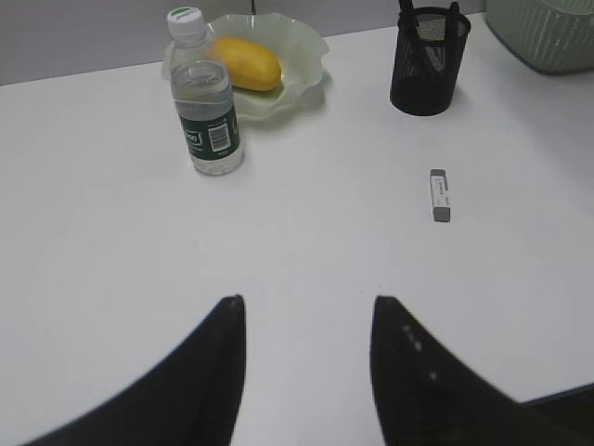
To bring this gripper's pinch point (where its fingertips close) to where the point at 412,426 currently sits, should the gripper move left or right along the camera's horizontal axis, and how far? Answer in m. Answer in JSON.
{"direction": "right", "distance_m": 0.018}

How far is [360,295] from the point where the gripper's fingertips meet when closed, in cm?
28.8

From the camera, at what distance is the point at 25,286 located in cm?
41.8

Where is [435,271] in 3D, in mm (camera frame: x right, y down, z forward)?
(125, 58, 414)

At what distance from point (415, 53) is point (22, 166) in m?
0.467

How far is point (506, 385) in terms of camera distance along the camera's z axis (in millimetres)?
344

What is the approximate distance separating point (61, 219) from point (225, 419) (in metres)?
0.440

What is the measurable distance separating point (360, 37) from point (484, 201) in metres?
0.362

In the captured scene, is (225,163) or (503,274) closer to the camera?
(503,274)

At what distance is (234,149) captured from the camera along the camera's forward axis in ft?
1.582

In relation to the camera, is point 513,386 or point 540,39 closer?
point 513,386

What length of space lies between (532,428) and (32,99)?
703mm

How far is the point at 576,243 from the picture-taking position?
0.430m

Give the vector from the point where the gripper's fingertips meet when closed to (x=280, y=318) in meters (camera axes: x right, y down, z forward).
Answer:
(-0.017, 0.062, 0.267)

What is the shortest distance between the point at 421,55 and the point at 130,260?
380 mm

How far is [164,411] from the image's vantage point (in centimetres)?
6.9

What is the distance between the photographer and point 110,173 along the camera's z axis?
51.8 cm

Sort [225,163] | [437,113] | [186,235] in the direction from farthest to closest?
1. [437,113]
2. [225,163]
3. [186,235]

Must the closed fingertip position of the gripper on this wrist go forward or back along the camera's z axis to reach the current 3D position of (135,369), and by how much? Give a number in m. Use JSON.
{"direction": "forward", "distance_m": 0.241}

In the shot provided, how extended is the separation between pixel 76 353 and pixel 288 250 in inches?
7.74

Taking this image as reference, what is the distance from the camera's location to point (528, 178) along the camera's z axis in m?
0.490

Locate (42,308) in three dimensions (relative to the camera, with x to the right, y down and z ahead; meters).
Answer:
(-0.222, 0.088, 0.401)

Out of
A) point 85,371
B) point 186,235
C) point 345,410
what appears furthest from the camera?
point 186,235

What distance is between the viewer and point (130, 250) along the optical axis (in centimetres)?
44.2

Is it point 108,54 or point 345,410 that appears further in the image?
point 108,54

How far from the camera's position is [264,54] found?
592 millimetres

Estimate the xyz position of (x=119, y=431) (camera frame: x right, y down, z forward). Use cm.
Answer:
(-2.5, 3.1, 6.3)
